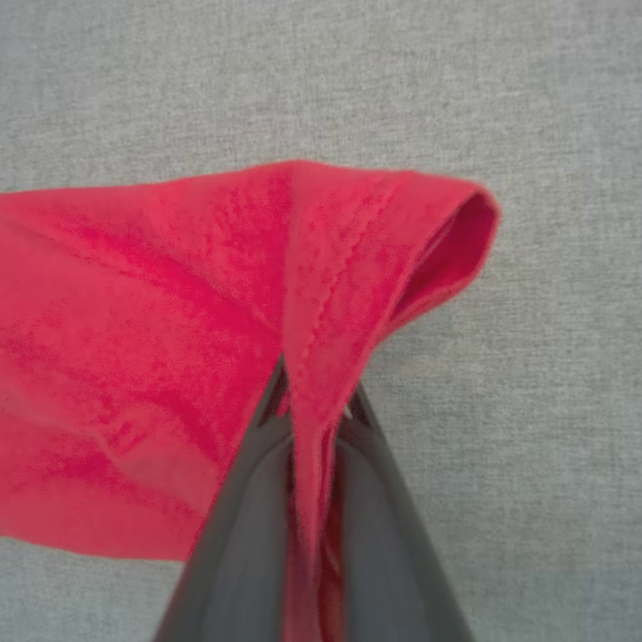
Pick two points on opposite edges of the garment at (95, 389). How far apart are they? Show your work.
True size ≈ 13.4 cm
Edge pixels: (80, 553), (114, 187)
Size in pixels = √((114 − 80)² + (553 − 187)²) = 368 px
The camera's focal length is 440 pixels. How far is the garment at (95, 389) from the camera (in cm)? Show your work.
Depth = focal length × true size ÷ size in pixels = 440 × 13.4 ÷ 368 = 16.0 cm
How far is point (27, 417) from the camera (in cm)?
15.6
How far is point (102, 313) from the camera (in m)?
0.154
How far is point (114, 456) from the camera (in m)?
0.148
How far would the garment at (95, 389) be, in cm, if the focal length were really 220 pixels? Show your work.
Depth = focal length × true size ÷ size in pixels = 220 × 13.4 ÷ 368 = 8.0 cm
